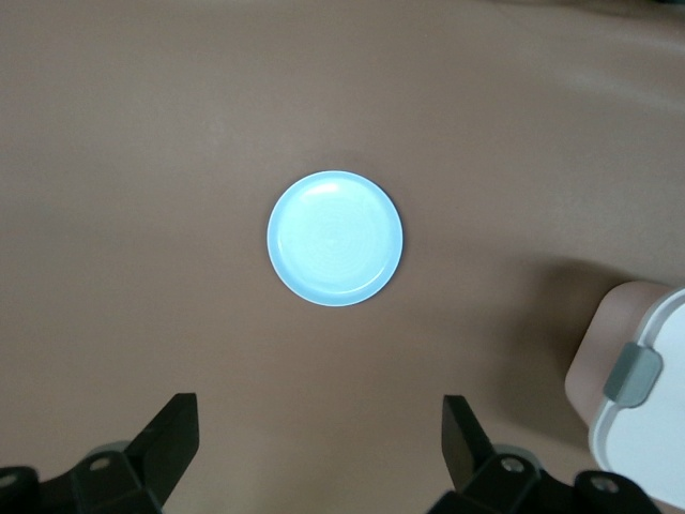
I need the approach-axis distance from the fingertips to the light blue plate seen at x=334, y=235. Give it in mm. Tell me briefly.
Answer:
Around 420 mm to go.
Estimate the vertical offset, in the gripper's own frame, from the end-effector axis to the light blue plate. Give it in mm. Tell me briefly.
Answer:
Moving 63 mm up aligns it.
